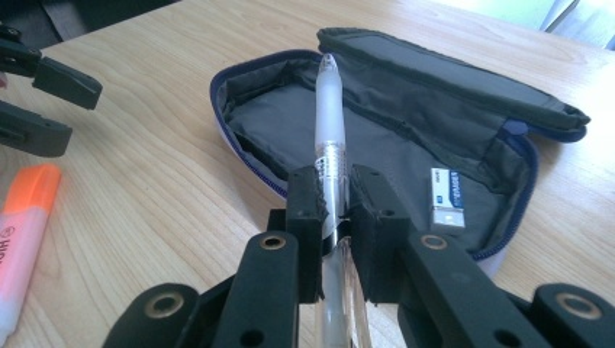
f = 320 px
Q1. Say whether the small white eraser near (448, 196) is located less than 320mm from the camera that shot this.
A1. yes

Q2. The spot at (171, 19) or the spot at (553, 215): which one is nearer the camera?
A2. spot at (553, 215)

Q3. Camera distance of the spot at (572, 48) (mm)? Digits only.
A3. 340

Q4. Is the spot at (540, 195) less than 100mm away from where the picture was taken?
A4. no

